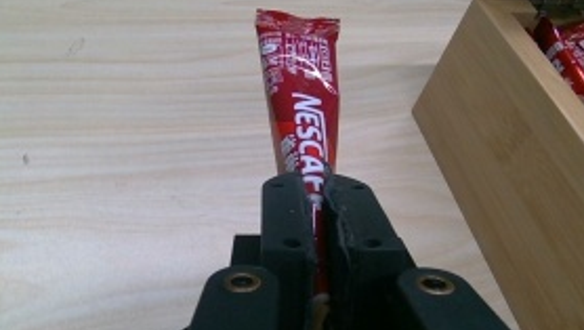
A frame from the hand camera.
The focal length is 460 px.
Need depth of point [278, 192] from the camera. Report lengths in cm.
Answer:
Approximately 9.2 cm
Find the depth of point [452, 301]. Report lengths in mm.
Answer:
Approximately 66 mm
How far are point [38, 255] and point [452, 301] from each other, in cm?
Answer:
Approximately 16.9 cm
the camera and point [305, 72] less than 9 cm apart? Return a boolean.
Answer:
False
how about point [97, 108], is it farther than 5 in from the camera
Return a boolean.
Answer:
True
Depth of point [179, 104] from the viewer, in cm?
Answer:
Approximately 24.3 cm
